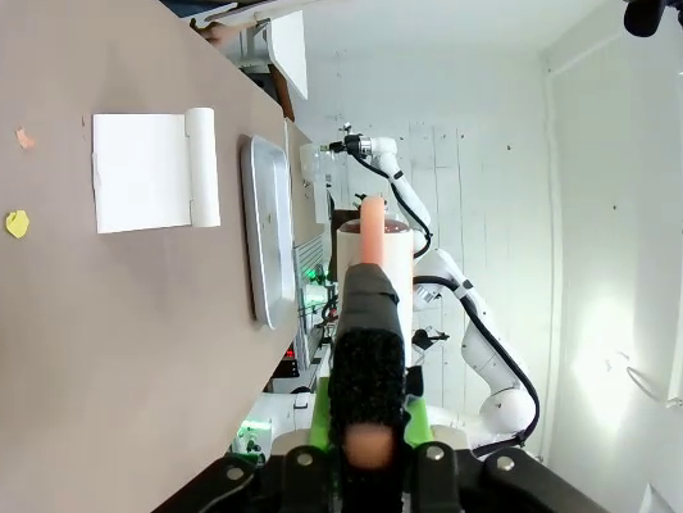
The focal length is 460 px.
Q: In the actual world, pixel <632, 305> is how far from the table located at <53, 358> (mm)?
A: 3040
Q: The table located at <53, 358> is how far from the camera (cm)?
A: 28.3
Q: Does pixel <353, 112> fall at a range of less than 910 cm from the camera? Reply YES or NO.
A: YES
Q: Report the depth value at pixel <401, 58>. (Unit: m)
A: 3.758
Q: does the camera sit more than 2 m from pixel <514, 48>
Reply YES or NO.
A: YES
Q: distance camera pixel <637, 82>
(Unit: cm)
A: 221.7
